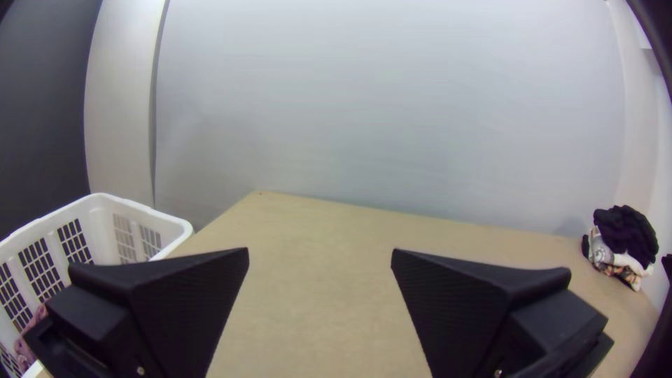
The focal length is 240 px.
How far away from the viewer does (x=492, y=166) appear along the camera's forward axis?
504mm

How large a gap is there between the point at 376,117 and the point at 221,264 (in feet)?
1.666

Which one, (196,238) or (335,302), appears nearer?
(335,302)

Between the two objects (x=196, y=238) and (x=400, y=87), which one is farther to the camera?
(x=400, y=87)

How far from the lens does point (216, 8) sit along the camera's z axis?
0.453 meters

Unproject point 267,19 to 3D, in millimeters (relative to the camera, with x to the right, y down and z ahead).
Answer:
(-123, -419, 460)

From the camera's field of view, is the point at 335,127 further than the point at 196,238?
Yes

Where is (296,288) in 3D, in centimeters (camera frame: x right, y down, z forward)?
(-2.5, 10.5, 25.5)

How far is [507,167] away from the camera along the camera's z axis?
49.7cm

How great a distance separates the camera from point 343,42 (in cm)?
46.6

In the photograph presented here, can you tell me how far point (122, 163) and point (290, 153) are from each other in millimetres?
652

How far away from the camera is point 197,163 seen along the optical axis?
2.014 ft

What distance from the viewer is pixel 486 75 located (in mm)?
435

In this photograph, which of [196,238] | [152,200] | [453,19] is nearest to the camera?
[196,238]

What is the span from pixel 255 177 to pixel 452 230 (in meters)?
0.476

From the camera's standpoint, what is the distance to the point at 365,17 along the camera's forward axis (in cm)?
43.7

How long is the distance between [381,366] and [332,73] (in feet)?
1.756

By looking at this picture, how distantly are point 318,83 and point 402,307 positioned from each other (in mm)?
473

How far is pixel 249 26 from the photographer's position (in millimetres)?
470

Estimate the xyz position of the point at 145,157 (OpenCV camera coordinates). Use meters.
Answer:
(-0.569, -0.120, 0.637)

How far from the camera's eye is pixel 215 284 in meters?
0.075

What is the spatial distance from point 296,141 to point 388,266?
1.197 feet

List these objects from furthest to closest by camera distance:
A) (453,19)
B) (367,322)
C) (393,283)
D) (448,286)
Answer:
1. (453,19)
2. (393,283)
3. (367,322)
4. (448,286)
